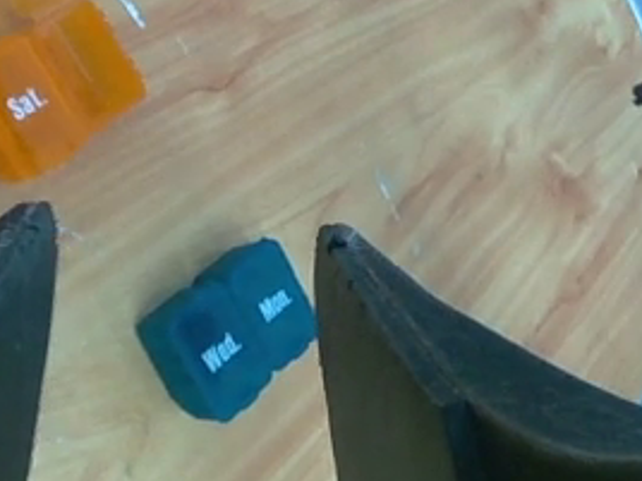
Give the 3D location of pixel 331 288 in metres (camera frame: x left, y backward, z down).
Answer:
(-0.001, -0.131, 0.006)

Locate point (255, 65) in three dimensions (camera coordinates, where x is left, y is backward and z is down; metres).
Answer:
(0.026, -0.367, -0.069)

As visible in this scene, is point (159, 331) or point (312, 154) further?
point (312, 154)

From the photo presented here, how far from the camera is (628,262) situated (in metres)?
0.547

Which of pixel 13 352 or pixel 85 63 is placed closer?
pixel 13 352

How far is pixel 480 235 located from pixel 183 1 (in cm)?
18.7

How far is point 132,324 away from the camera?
309 mm

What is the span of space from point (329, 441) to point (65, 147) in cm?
15.7

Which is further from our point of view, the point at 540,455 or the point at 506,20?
the point at 506,20

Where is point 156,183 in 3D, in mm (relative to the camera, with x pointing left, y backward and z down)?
(57, -323, -20)

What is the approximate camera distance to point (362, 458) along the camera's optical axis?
0.365 feet

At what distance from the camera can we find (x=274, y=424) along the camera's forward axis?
1.135ft

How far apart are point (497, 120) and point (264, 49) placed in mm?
156

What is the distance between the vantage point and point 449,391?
8.4 centimetres

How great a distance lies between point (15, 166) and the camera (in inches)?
10.36

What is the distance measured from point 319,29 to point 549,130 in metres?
0.170

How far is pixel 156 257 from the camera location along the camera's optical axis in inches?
12.55

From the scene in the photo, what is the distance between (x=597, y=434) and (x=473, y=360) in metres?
0.022

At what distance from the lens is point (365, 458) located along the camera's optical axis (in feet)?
0.359

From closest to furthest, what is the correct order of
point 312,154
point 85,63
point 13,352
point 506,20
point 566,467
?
point 566,467 < point 13,352 < point 85,63 < point 312,154 < point 506,20

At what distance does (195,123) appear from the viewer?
34.0cm

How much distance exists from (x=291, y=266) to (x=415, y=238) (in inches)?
4.04

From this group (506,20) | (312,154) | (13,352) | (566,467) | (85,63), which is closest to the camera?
(566,467)
